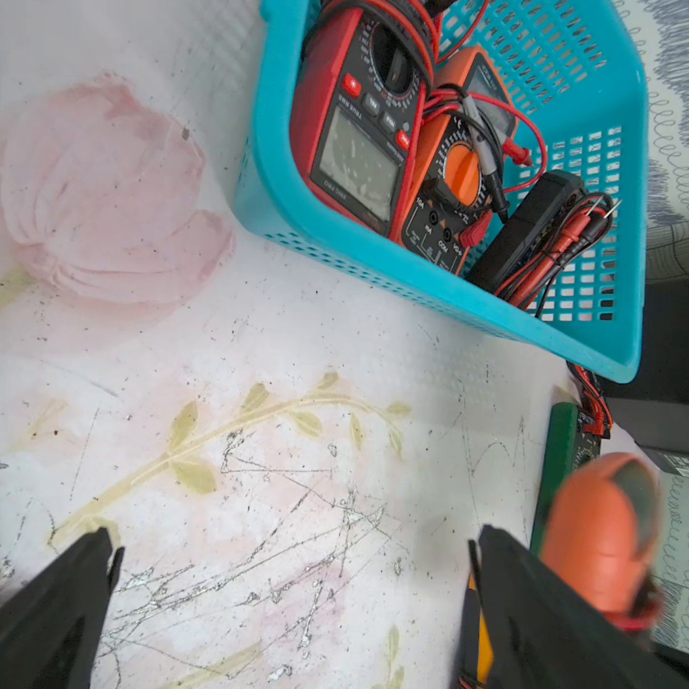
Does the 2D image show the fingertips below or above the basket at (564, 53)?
below
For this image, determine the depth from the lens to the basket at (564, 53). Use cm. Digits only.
32.1
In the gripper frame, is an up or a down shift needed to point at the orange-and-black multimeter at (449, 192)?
up
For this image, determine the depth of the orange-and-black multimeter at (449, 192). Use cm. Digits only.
26.2
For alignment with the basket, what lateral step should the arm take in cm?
right: 22.4
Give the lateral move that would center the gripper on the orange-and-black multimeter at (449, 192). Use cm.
right: 10.5
